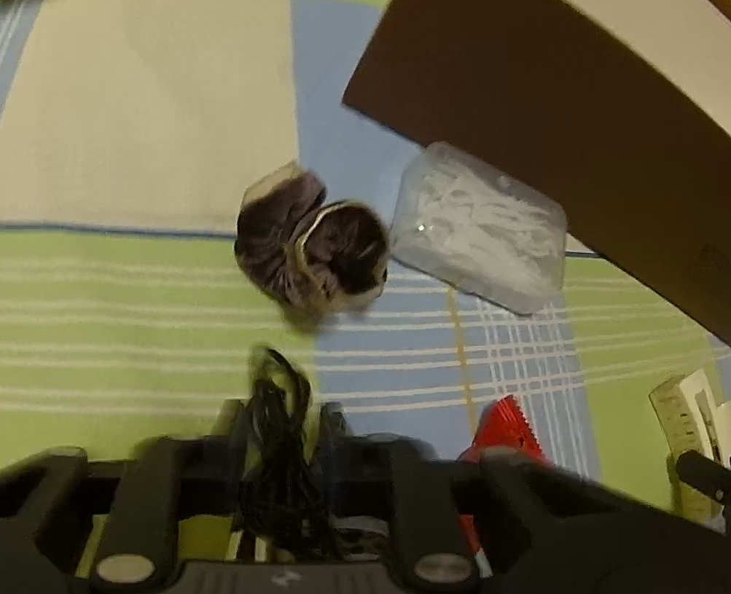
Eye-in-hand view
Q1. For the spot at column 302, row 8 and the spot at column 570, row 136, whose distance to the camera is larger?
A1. the spot at column 302, row 8

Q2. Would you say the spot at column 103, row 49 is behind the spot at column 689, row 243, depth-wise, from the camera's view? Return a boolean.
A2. false

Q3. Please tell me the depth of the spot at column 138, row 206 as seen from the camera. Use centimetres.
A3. roughly 21.2 centimeters

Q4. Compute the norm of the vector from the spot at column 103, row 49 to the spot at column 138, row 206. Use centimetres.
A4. roughly 9.7 centimeters

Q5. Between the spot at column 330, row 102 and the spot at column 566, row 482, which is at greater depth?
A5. the spot at column 330, row 102

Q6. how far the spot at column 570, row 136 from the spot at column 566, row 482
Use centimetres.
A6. roughly 20.2 centimeters

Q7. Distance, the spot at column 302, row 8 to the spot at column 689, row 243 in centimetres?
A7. roughly 26.6 centimeters

